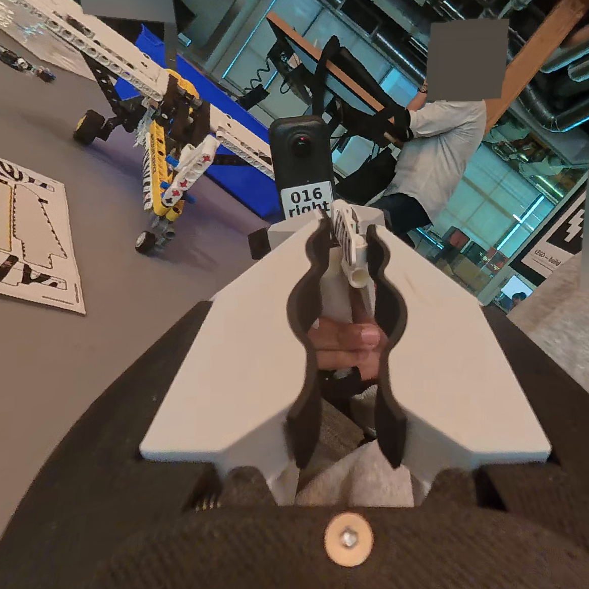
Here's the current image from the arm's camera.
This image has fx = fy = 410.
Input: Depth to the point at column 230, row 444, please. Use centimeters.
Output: 6.9 centimeters.
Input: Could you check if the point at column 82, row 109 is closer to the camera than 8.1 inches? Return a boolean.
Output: False
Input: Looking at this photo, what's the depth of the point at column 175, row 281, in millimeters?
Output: Roughly 290 millimeters.
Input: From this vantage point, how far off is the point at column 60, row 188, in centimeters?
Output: It's about 29.5 centimeters away.
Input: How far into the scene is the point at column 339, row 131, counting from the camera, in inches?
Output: It's roughly 101.0 inches from the lens.
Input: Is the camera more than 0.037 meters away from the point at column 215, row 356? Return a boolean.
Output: True
